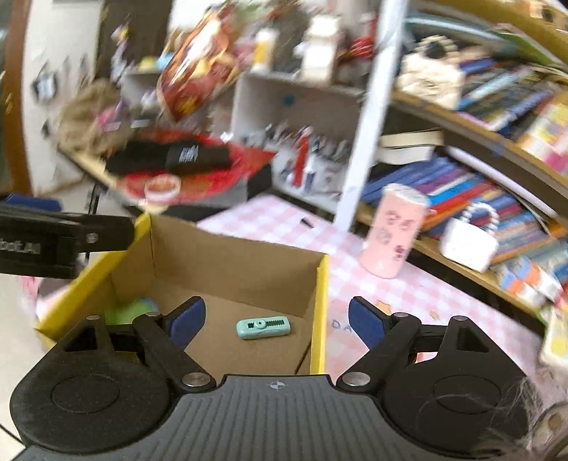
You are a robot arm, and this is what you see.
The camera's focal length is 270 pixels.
Camera-to-spot at pixel (x=254, y=106) range, in cm? Return JSON.
Answer: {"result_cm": 78.6}
What distance separates the spot at pixel (x=295, y=131) from the camera, in cm? Return JSON.
Answer: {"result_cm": 81.6}
dist the spot at pixel (x=433, y=338) to the spot at pixel (x=438, y=173), in cm? Return JSON.
Answer: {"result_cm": 56.4}
Range to the spot at pixel (x=433, y=338), in cm? Return JSON.
Answer: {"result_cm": 7.9}
Tell me how far it is between the spot at pixel (x=149, y=206) and the spot at pixel (x=243, y=250). Measure in cm. Return JSON.
Answer: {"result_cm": 32.0}
What's the spatial distance between the spot at pixel (x=295, y=131) and the spot at pixel (x=254, y=106), in cm? Return JSON.
Answer: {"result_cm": 15.2}
Compared with the spot at pixel (x=243, y=250), is the spot at pixel (x=438, y=173) farther from the camera? Return JSON.
Answer: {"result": true}
How far away does the spot at pixel (x=149, y=206) sit from the point where this was shot, in cm? Return JSON.
Answer: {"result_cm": 52.7}
